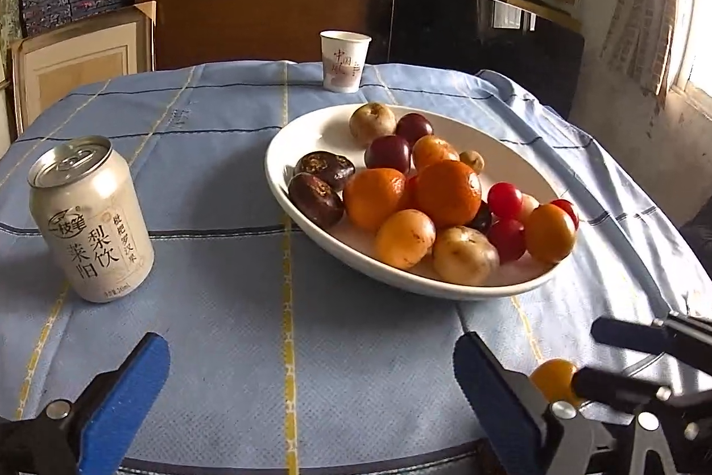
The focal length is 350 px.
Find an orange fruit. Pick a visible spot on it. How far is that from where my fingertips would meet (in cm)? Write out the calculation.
Where the fingertips would meet: pixel (310, 331), depth ≈ 13.1 cm
Orange fruit: pixel (373, 191), depth ≈ 21.5 cm
Forward = object depth - fingertip depth = 21.5 - 13.1 = 8.4 cm
Right of the fingertips ≈ 3.9 cm
Down from the fingertips ≈ -6.5 cm
Distance = √(forward² + right² + down²) = √(8.4² + 3.9² + (-6.5)²) = 11.3 cm
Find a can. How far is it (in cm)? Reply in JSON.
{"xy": [86, 212], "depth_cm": 15.1}
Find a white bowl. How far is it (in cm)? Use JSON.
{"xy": [320, 130], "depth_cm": 32.3}
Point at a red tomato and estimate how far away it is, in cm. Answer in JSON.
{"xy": [503, 199], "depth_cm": 22.0}
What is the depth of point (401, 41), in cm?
108.4
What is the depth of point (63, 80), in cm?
98.3
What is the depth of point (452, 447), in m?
0.14
